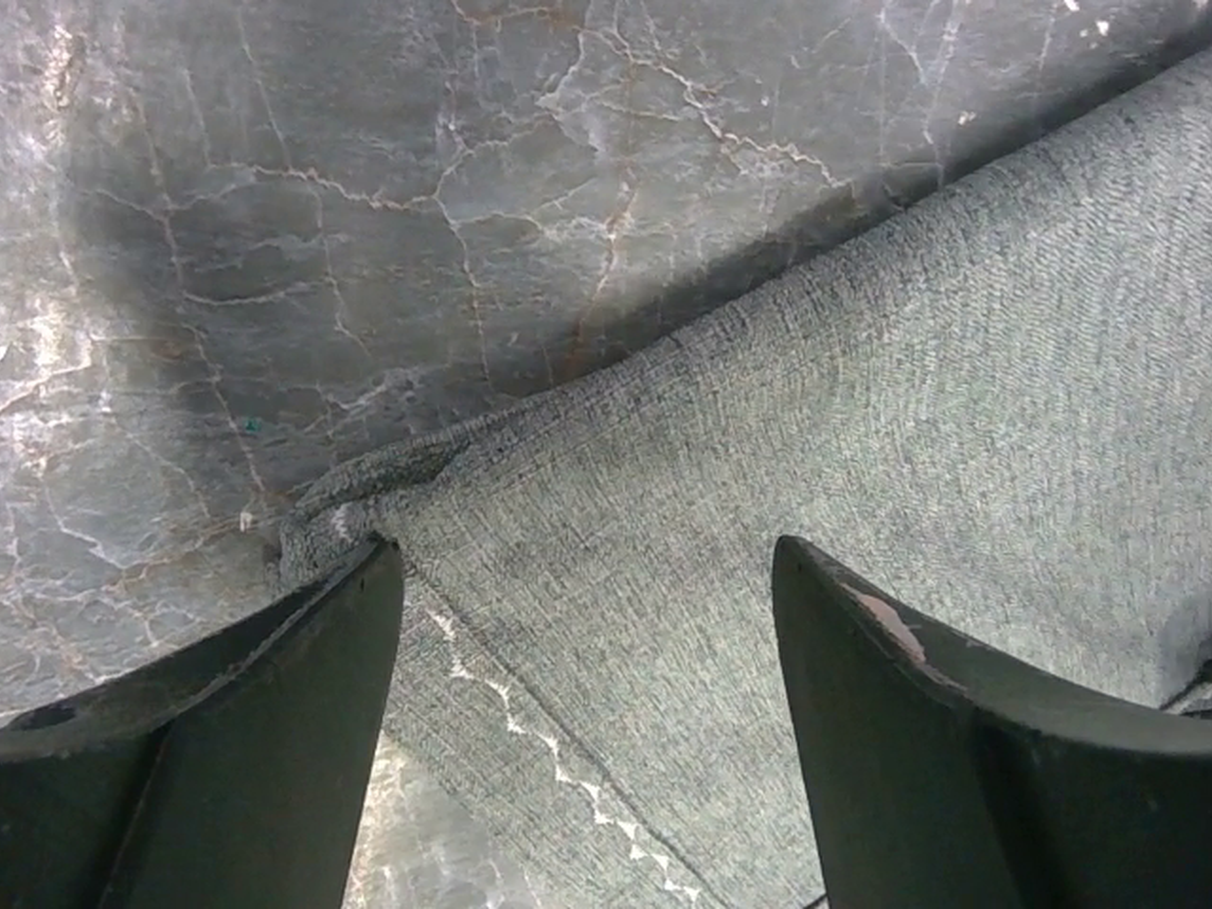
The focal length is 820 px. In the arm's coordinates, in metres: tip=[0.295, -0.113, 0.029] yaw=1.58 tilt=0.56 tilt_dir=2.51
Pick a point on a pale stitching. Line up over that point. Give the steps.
Pale stitching: at (605, 819)
Where the gripper would land: (549, 512)
Error right in the picture ≈ 0.014 m
Error up in the picture ≈ -0.098 m
Picture right, in the arm's axes = (cos(yaw), sin(yaw)) = (cos(1.58), sin(1.58)) = (-0.009, 1.000)
Picture up, in the arm's axes = (-sin(yaw), cos(yaw)) = (-1.000, -0.009)
Move = error right × picture right + error up × picture up = 0.014 × (-0.009, 1.000) + (-0.098) × (-1.000, -0.009) = (0.098, 0.015) m
New position = tip + move = (0.295, -0.113) + (0.098, 0.015) = (0.393, -0.098) m
Length of the move = √(0.098² + 0.015²) = 0.099 m
Lined up already (within 0.02 m)? 0.099 ≥ 0.02, so no
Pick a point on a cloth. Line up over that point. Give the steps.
Cloth: at (1000, 406)
Where the gripper would land: (549, 512)
Error right in the picture ≈ 0.115 m
Error up in the picture ≈ 0.006 m
Picture right, in the arm's axes = (cos(yaw), sin(yaw)) = (cos(1.58), sin(1.58)) = (-0.009, 1.000)
Picture up, in the arm's axes = (-sin(yaw), cos(yaw)) = (-1.000, -0.009)
Move = error right × picture right + error up × picture up = 0.115 × (-0.009, 1.000) + 0.006 × (-1.000, -0.009) = (-0.007, 0.115) m
New position = tip + move = (0.295, -0.113) + (-0.007, 0.115) = (0.288, 0.002) m
Length of the move = √((-0.007)² + 0.115²) = 0.115 m
Lined up already (within 0.02 m)? 0.115 ≥ 0.02, so no
